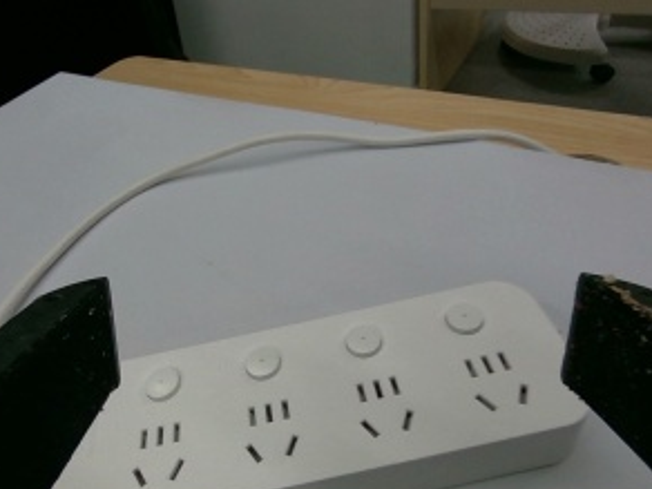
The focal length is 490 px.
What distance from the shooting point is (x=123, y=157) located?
0.375 metres

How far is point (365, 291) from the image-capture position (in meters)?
0.252

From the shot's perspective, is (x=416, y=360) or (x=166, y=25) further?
(x=166, y=25)

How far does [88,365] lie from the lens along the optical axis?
7.9 centimetres

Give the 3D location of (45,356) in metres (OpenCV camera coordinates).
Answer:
(-0.041, 0.016, 0.067)

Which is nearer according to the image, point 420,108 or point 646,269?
point 646,269

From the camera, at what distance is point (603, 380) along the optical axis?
88 mm

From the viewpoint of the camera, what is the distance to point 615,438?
0.188 metres

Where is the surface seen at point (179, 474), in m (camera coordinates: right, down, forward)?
(-0.051, 0.080, 0.163)

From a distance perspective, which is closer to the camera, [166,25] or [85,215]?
[85,215]

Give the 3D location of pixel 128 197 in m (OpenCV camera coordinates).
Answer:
(-0.140, -0.033, 0.334)

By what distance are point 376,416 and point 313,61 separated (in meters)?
1.476

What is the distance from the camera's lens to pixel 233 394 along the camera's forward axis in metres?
0.183

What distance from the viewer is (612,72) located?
1.448 metres

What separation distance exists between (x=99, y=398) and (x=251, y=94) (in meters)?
0.402

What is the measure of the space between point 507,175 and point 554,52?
4.574 ft

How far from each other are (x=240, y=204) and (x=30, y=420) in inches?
10.11

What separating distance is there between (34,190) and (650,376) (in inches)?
15.55

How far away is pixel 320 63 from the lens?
150.3 centimetres

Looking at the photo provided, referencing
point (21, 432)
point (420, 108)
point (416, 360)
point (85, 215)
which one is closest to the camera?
point (21, 432)

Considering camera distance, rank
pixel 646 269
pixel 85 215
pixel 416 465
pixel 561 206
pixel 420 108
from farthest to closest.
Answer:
pixel 420 108
pixel 85 215
pixel 561 206
pixel 646 269
pixel 416 465

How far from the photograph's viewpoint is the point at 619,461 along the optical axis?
0.182 metres

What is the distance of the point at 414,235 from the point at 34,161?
318 millimetres
